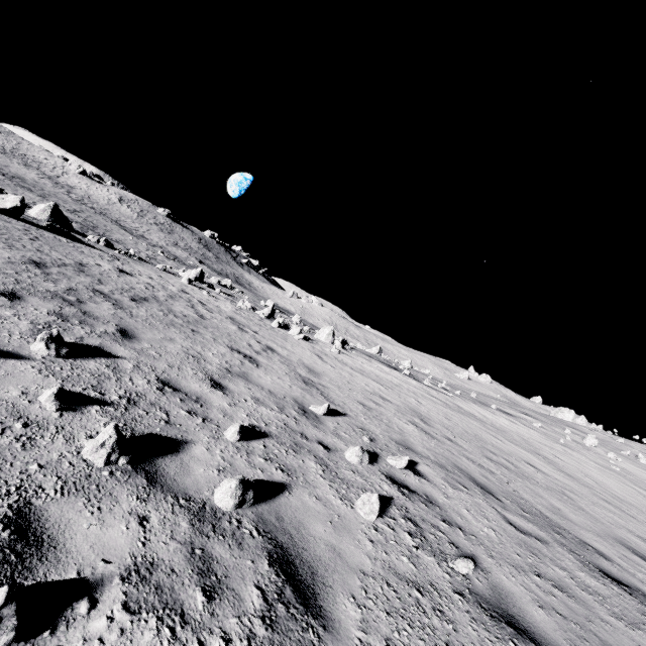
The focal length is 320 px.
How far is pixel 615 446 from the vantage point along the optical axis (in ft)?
68.4

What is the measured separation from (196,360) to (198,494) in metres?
4.23

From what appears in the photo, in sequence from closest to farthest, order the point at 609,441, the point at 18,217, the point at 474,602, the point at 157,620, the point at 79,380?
the point at 157,620 < the point at 474,602 < the point at 79,380 < the point at 18,217 < the point at 609,441

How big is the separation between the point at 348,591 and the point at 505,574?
2678mm

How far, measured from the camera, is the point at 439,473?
22.0 feet

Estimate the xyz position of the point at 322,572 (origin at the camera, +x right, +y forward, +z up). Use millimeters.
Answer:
(-5, 2900, -2243)

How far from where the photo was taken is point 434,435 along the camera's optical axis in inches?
378

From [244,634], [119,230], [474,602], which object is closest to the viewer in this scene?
[244,634]

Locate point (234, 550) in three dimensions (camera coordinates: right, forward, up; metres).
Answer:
(-0.74, 2.71, -1.91)

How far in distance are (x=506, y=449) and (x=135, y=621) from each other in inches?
510

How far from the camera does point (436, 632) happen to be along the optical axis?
2.83 meters

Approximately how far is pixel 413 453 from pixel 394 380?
948 centimetres

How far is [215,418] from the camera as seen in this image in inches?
191

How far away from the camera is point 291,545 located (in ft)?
10.00

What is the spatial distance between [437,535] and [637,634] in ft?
9.28

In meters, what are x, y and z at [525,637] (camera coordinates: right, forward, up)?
(2.03, 3.24, -3.16)

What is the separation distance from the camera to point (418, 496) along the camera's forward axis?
5.29m

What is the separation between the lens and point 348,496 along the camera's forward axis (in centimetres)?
435

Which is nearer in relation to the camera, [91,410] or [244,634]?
[244,634]

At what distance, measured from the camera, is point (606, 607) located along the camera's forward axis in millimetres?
4531

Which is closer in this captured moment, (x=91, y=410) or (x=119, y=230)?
(x=91, y=410)

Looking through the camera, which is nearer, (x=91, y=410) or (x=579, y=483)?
(x=91, y=410)

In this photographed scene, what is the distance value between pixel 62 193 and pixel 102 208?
11026mm
